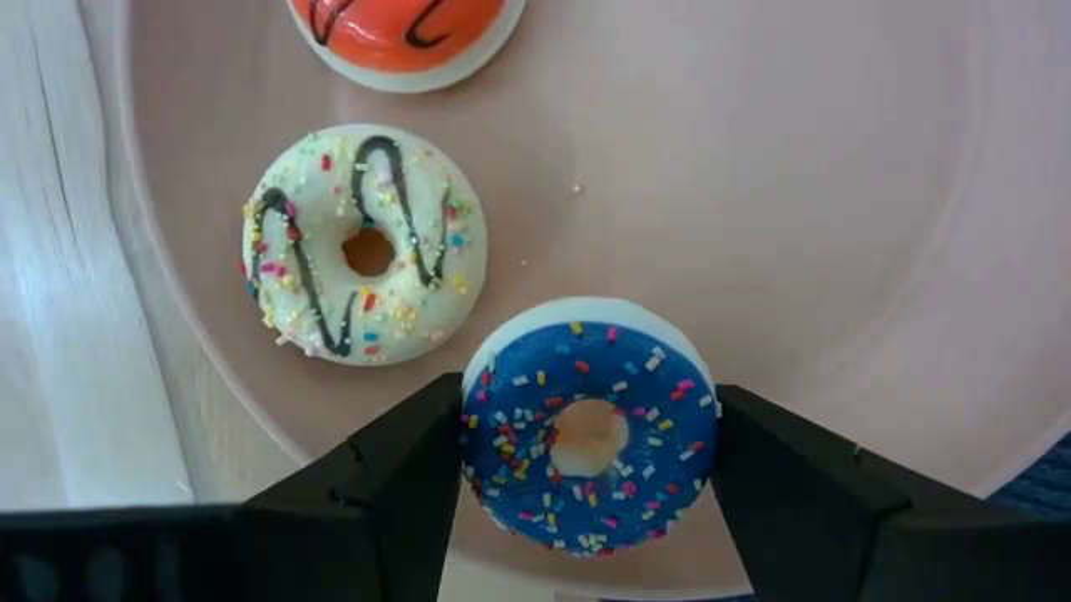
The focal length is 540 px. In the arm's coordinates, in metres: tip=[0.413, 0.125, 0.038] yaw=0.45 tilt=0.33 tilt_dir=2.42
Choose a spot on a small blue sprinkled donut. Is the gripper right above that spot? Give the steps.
Small blue sprinkled donut: at (588, 438)
Where the gripper would land: (590, 400)
Gap right in the picture: about 0.000 m
Gap up in the picture: about -0.004 m
Picture right, in the arm's axes = (cos(yaw), sin(yaw)) = (cos(0.45), sin(0.45)) = (0.900, 0.435)
Picture up, in the arm's axes = (-sin(yaw), cos(yaw)) = (-0.435, 0.900)
Move = gap right * picture right + gap up * picture up = 0.000 * (0.900, 0.435) + (-0.004) * (-0.435, 0.900) = (0.002, -0.004) m
Target = tip + move = (0.413, 0.125) + (0.002, -0.004) = (0.415, 0.121) m
Length of the move = sqrt(0.002^2 + (-0.004)^2) = 0.004 m
Lined up (within 0.02 m)? 0.004 < 0.02, so yes
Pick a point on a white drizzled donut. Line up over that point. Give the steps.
White drizzled donut: at (363, 246)
Where the gripper would land: (590, 400)
Gap right in the picture: about -0.045 m
Gap up in the picture: about 0.031 m
Picture right, in the arm's axes = (cos(yaw), sin(yaw)) = (cos(0.45), sin(0.45)) = (0.900, 0.435)
Picture up, in the arm's axes = (-sin(yaw), cos(yaw)) = (-0.435, 0.900)
Move = gap right * picture right + gap up * picture up = -0.045 * (0.900, 0.435) + 0.031 * (-0.435, 0.900) = (-0.054, 0.008) m
Target = tip + move = (0.413, 0.125) + (-0.054, 0.008) = (0.359, 0.133) m
Length of the move = sqrt((-0.054)^2 + 0.008^2) = 0.055 m
Already lined up (within 0.02 m)? 0.055 >= 0.02, so no
